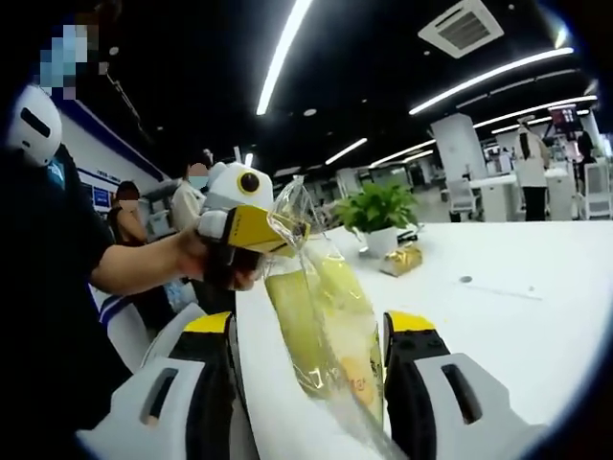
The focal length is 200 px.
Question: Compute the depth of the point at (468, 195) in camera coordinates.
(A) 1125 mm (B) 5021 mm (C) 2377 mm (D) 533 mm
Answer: C

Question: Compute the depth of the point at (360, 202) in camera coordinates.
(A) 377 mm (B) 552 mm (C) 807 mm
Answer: C

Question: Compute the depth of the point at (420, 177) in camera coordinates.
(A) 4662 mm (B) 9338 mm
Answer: A

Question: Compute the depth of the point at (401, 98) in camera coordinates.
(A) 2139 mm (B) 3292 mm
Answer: B

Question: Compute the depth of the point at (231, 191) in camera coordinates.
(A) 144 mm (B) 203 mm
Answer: B

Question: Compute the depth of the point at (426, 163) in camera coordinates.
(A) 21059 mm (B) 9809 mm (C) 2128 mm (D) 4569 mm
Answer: D

